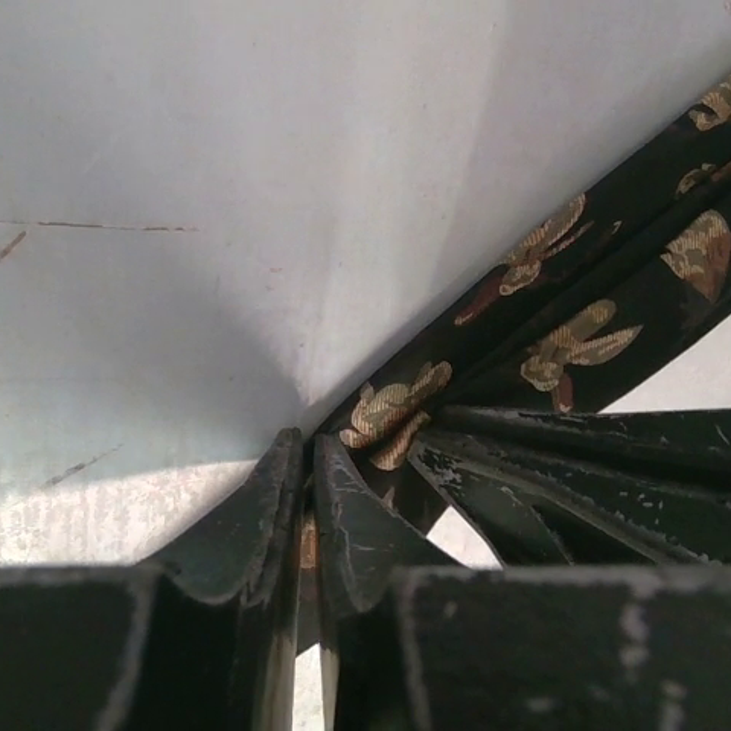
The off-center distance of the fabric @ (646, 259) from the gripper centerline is 8.6 centimeters to the right.
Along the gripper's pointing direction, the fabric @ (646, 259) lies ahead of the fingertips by 4.2 centimeters.
